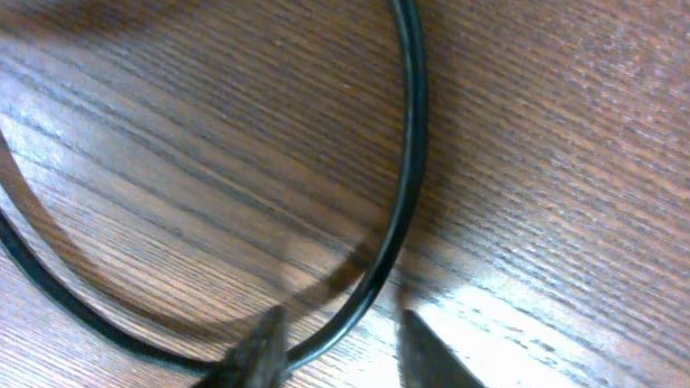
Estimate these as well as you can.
What depth would a depth sensor at the camera report for point column 643, row 111?
Answer:
0.083 m
From the camera's point of view, which is nearer: point column 682, row 280 or point column 109, row 288?
Answer:
point column 682, row 280
Next: depth of point column 77, row 360 minus depth of point column 399, row 358.
Answer:
0.023 m
distance from camera to point column 141, row 297?
Answer:
0.113 m
what depth is point column 254, row 185 at
Answer:
0.099 m
